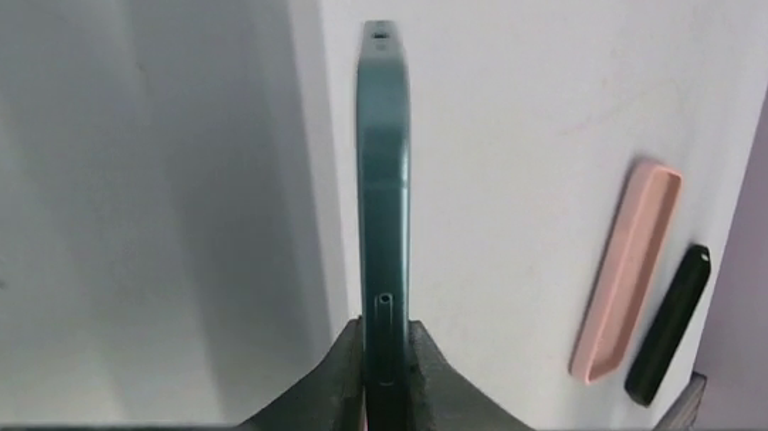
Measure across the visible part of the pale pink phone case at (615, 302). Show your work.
Physical span: about 15.4 cm
Endpoints: (589, 381), (661, 165)
Span in the image = sqrt((661 - 589)^2 + (381 - 165)^2) = 228 px
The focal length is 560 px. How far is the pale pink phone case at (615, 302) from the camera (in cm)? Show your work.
Depth = focal length * physical span / span in the image = 560 * 15.4 / 228 = 37.8 cm
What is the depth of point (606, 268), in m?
0.352
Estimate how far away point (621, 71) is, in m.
0.288
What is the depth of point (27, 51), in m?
0.104
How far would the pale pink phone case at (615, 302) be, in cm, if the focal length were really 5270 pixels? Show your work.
Depth = focal length * physical span / span in the image = 5270 * 15.4 / 228 = 356.0 cm
